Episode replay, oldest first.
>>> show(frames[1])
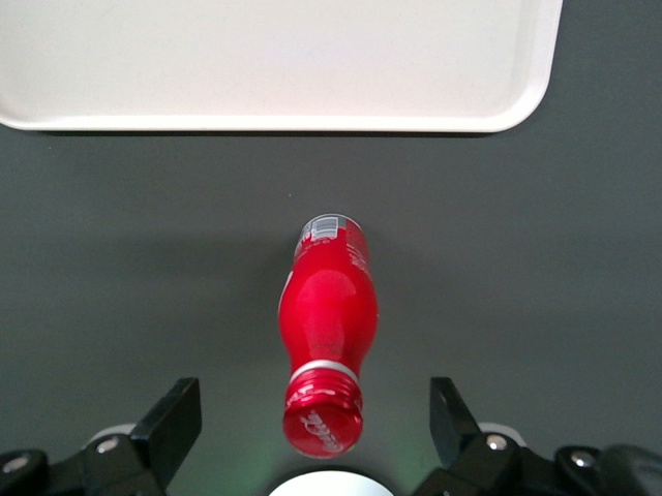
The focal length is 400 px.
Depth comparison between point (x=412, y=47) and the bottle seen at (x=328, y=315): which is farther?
Point (x=412, y=47)
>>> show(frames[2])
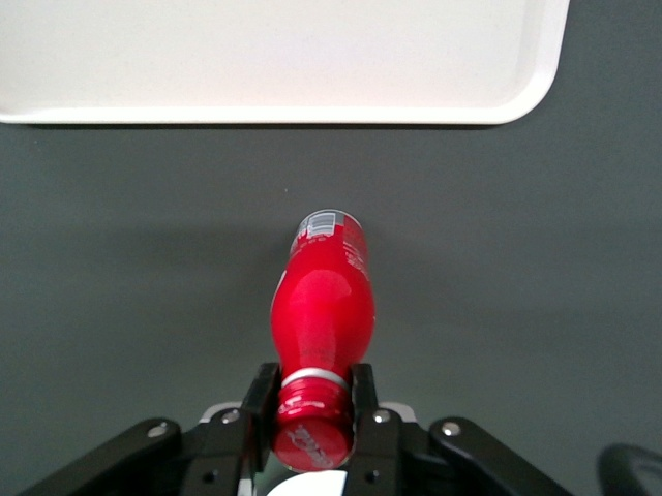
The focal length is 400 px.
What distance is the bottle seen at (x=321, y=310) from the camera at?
16.8 centimetres
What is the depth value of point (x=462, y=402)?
35.3 centimetres
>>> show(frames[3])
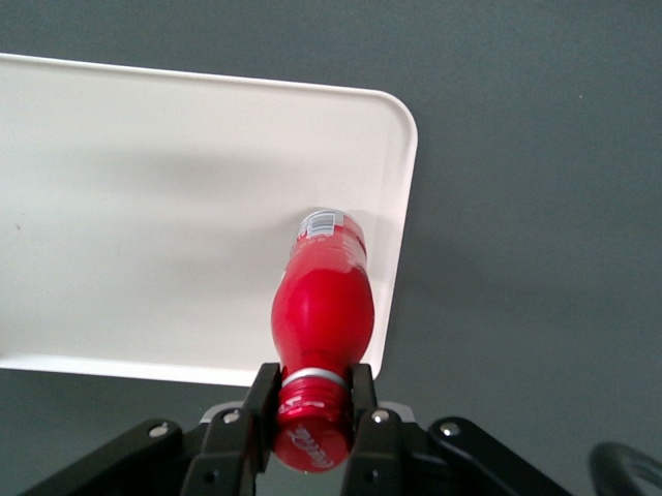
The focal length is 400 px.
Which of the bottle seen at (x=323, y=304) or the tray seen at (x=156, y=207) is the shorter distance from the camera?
The bottle
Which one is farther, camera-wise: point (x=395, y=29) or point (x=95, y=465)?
Point (x=395, y=29)
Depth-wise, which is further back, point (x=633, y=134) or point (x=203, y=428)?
Point (x=633, y=134)
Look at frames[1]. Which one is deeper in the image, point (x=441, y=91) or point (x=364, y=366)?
Point (x=364, y=366)
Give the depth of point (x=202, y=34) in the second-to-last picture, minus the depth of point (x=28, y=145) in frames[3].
-5.2 centimetres
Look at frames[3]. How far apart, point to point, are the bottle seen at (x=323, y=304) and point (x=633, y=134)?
29.0 centimetres
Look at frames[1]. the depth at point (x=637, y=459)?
9.9 centimetres
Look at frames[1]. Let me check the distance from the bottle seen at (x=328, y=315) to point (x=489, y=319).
20.4 centimetres
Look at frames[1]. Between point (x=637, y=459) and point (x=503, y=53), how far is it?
24.7 centimetres
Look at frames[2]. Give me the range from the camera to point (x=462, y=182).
28.2 centimetres
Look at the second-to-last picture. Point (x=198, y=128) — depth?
26.7 centimetres
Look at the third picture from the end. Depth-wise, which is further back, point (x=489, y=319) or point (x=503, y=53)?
Point (x=489, y=319)
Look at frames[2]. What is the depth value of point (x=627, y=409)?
35.9 centimetres
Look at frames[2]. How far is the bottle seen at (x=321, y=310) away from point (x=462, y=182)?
16.6 centimetres
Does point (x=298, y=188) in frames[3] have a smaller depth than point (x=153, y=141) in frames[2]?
No
